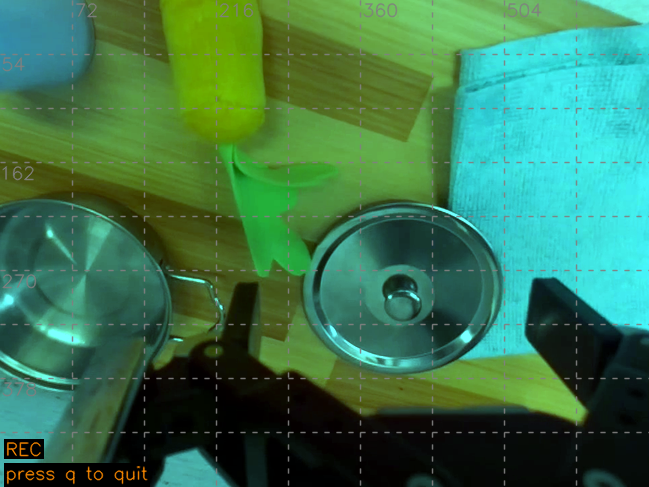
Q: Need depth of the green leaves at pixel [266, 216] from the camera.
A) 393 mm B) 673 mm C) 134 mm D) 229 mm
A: D
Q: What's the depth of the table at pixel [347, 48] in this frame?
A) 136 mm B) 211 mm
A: B
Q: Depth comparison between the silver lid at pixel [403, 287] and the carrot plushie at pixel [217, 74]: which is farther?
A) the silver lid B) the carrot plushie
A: A
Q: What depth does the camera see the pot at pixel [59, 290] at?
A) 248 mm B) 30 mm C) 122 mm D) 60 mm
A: A
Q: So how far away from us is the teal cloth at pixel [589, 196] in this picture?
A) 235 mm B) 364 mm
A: A
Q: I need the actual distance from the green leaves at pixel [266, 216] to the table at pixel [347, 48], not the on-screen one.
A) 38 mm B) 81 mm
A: B
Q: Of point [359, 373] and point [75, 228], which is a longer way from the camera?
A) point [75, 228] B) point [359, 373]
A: B
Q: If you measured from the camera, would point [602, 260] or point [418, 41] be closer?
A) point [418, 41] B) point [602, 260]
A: A
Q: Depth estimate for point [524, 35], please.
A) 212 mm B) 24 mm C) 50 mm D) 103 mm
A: A
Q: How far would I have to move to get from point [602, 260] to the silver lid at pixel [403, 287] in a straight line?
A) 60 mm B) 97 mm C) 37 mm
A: B
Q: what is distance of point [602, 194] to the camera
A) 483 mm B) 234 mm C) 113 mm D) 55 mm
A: B
